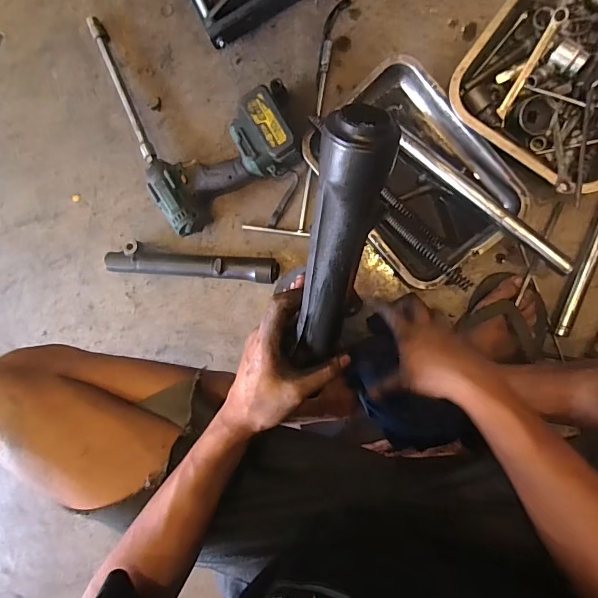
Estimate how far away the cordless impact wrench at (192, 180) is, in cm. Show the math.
Opposite edges: (96, 16), (176, 232)
Physical span across the line of sight ≈ 37.1 cm
Span in the image = √((176 - 96)² + (232 - 16)²) = 230 px
Focal length ≈ 420 px
Distance = focal length × physical span / span in the image = 420 × 37.1 / 230 = 67.7 cm
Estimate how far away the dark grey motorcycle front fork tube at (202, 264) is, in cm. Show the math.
Opposite edges: (105, 255), (279, 269)
Physical span across the line of sight ≈ 29.6 cm
Span in the image = √((279 - 105)² + (269 - 255)²) = 175 px
Distance = focal length × physical span / span in the image = 420 × 29.6 / 175 = 71.0 cm
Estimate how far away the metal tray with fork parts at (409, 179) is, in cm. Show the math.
Opposite edges: (349, 97), (483, 253)
Physical span across the line of sight ≈ 31.8 cm
Span in the image = √((483 - 349)² + (253 - 97)²) = 206 px
Distance = focal length × physical span / span in the image = 420 × 31.8 / 206 = 64.8 cm
